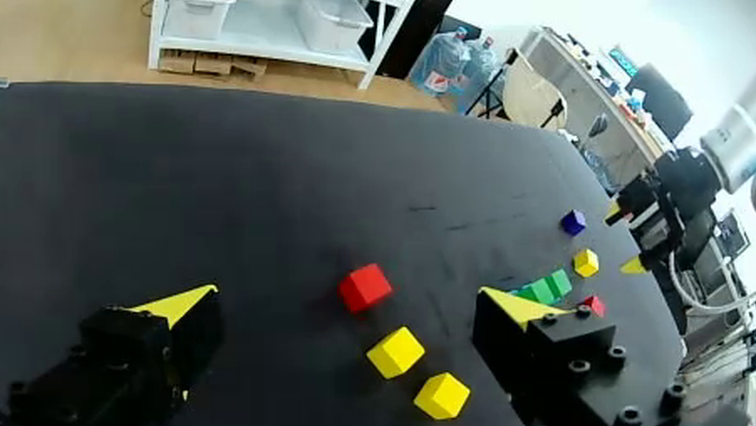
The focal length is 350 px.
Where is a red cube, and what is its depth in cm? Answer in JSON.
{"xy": [366, 285], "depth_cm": 28.0}
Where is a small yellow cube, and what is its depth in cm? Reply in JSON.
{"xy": [585, 264], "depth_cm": 44.1}
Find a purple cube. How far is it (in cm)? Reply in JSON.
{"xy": [574, 223], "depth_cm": 50.5}
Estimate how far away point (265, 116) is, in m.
0.408
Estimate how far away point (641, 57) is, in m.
2.389
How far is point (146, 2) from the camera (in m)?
1.679
